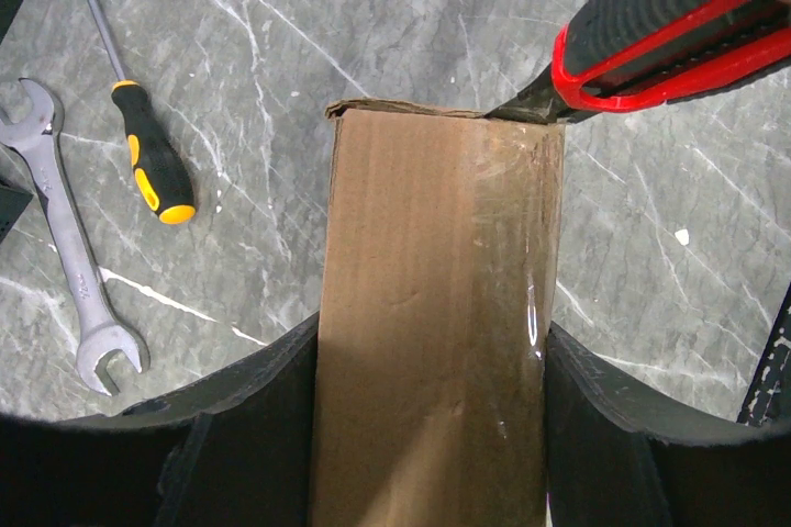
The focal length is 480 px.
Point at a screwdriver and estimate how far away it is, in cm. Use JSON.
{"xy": [160, 175], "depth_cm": 29.3}
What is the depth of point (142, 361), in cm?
30.6
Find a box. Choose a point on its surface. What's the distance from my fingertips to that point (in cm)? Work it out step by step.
Where the fingertips would meet: at (436, 322), depth ~ 14.9 cm
Box: at (445, 208), depth ~ 12.3 cm
Ahead = object depth - fingertip depth = 12.3 - 14.9 = -2.6 cm
Right of the fingertips ~ 0.3 cm
Down from the fingertips ~ -3.3 cm
Distance = sqrt(ahead**2 + right**2 + down**2) = sqrt((-2.6)**2 + 0.3**2 + (-3.3)**2) = 4.2 cm
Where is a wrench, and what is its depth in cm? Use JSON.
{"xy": [31, 136], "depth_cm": 32.0}
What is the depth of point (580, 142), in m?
0.310
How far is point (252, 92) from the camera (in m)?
0.323
